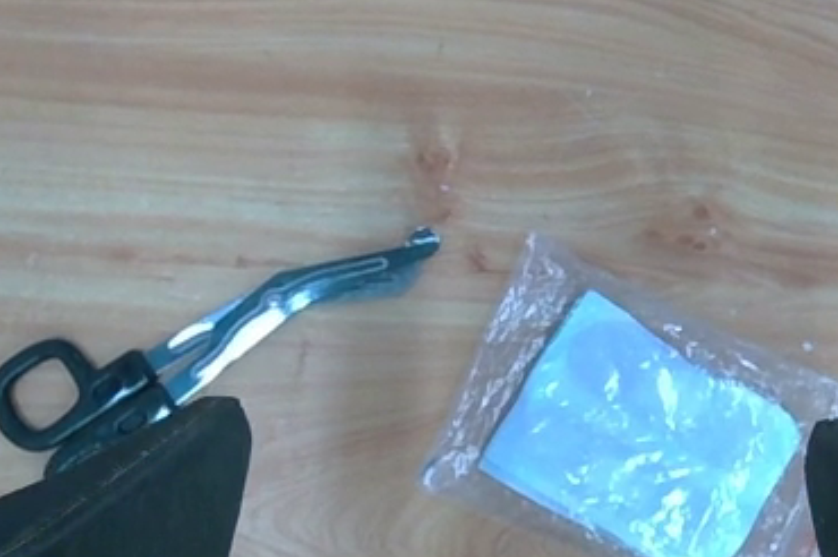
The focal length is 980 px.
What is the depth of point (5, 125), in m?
0.310
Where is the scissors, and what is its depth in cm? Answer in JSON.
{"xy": [132, 392], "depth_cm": 30.5}
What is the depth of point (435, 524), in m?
0.316
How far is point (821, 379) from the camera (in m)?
0.333
